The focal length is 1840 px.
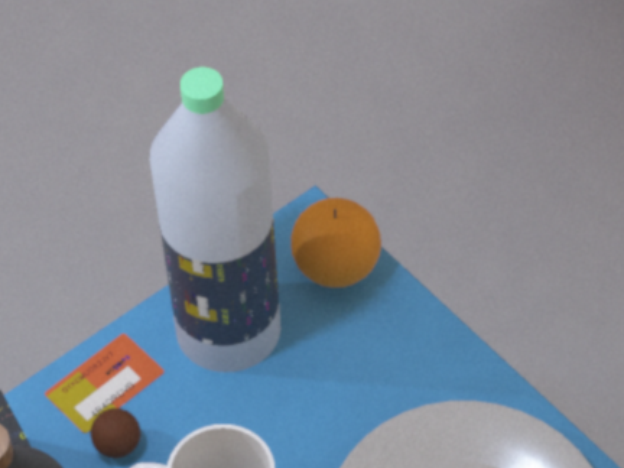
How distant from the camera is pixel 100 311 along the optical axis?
103.79 inches

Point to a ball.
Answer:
[116,432]

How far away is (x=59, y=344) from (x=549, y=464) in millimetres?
1281

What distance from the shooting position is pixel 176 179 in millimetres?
1331

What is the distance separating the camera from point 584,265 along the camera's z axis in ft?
8.738

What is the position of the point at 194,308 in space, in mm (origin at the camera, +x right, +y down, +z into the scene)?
(-93, 59, 1452)

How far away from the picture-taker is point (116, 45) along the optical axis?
2943 millimetres

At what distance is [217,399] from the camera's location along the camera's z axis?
1.502 meters

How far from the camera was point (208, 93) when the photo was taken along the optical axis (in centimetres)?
128.8

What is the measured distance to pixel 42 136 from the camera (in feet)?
9.297

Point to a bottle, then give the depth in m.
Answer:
(217, 227), 1.358 m

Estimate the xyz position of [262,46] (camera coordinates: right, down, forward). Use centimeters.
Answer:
(-8.0, -29.9, 293.3)

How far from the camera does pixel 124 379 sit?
1.515 meters

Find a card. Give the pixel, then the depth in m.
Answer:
(104,382), 1.514 m
